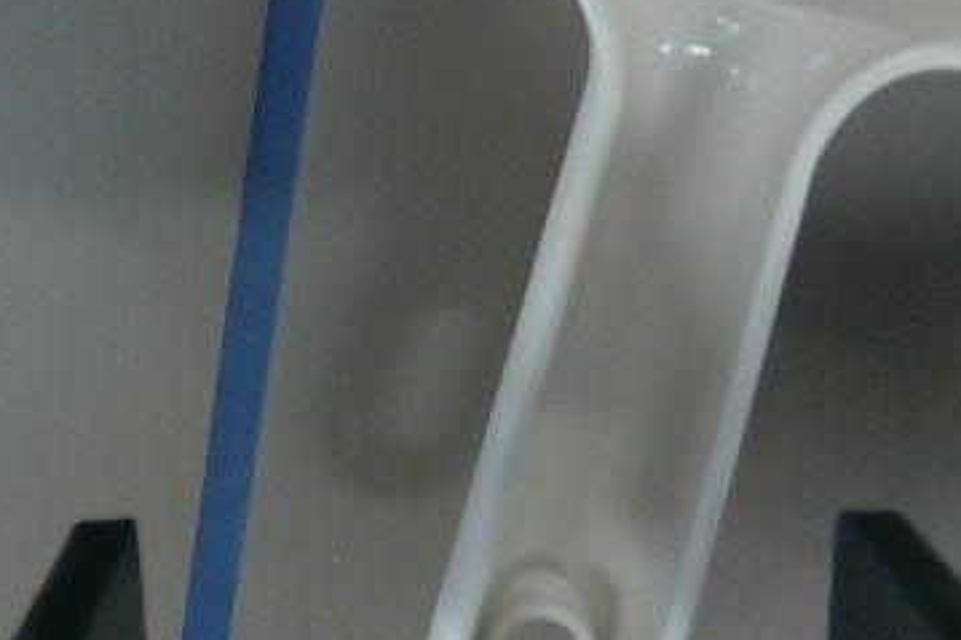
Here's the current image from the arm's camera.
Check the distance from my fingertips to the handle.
0.076 m
